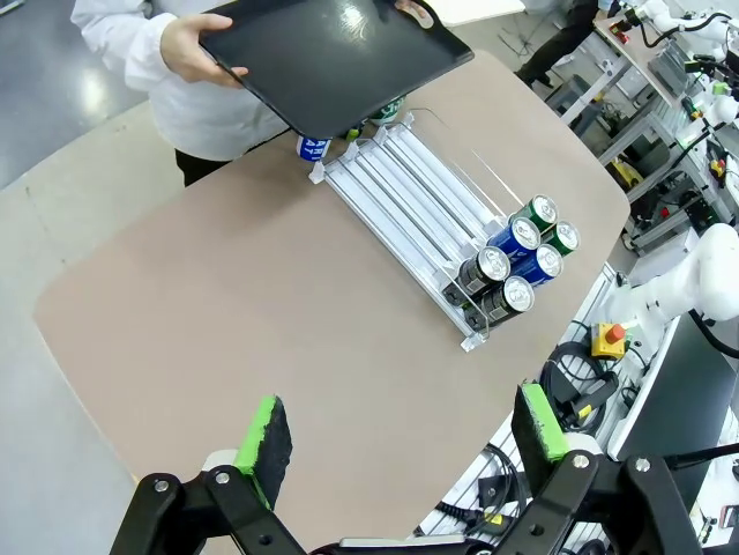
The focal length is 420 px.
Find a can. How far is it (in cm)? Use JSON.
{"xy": [486, 271], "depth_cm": 54.9}
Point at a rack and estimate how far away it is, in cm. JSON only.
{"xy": [417, 199], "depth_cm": 70.7}
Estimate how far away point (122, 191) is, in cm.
144.2
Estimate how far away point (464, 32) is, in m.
2.588
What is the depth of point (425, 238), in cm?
68.3
